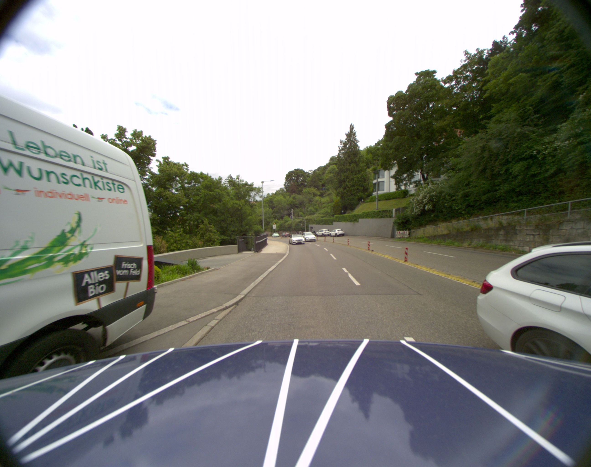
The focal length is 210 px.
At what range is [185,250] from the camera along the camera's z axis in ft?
51.6

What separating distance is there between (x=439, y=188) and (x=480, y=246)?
26.1ft

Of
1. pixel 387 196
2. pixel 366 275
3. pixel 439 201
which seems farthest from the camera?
pixel 387 196

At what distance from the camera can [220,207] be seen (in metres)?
21.9

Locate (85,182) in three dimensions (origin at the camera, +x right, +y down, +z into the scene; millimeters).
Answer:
(-2112, -532, 2075)

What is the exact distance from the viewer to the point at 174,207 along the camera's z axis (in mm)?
28209

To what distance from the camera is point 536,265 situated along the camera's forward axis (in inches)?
82.5

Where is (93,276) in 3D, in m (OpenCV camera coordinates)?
(-2.00, 0.40, 2.05)

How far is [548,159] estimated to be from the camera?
1086 cm

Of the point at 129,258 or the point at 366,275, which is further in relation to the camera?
the point at 366,275

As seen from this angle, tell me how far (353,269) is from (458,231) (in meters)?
12.6

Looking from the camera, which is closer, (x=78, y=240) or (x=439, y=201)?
(x=78, y=240)

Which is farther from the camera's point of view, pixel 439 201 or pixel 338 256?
pixel 439 201

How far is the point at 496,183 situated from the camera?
14.2m

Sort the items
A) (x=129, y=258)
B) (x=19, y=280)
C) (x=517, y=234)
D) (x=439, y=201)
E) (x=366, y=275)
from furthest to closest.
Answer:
1. (x=439, y=201)
2. (x=517, y=234)
3. (x=366, y=275)
4. (x=129, y=258)
5. (x=19, y=280)

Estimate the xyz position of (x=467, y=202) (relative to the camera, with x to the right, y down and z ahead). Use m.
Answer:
(13.91, -2.74, 16.85)

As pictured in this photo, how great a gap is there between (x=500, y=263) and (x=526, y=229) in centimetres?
1268

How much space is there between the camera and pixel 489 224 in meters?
13.3

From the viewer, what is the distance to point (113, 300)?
2234 mm

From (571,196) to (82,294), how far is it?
716 inches

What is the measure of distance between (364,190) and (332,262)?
5466 cm

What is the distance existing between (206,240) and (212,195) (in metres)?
7.04

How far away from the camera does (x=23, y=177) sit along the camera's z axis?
1.61 m
